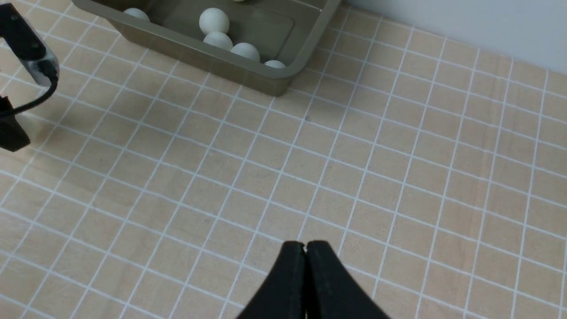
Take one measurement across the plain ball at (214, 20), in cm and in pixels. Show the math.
True size ≈ 4.0 cm
Opposite edges: (198, 22), (228, 19)
Size in the image = √((228 - 198)² + (22 - 19)²) = 30 px
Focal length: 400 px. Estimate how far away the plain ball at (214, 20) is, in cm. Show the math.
Depth = focal length · true size / size in the image = 400 · 4.0 / 30 = 53.3 cm
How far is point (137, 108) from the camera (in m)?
0.522
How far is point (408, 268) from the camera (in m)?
0.446
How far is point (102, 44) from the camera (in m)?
0.561
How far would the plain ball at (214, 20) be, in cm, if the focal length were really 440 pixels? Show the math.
Depth = focal length · true size / size in the image = 440 · 4.0 / 30 = 58.7 cm
